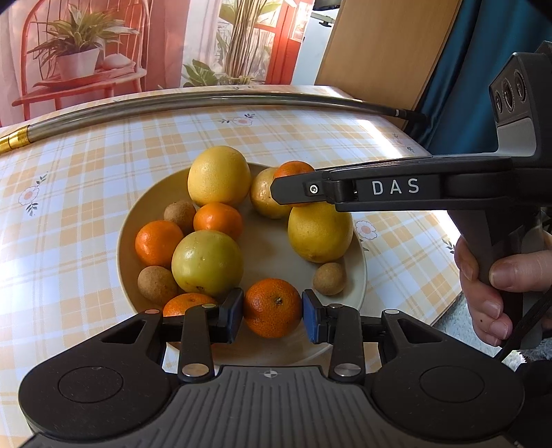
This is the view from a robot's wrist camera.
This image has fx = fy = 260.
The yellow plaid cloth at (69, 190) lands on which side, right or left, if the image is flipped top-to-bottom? Left
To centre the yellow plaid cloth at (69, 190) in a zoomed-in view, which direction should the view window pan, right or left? Left
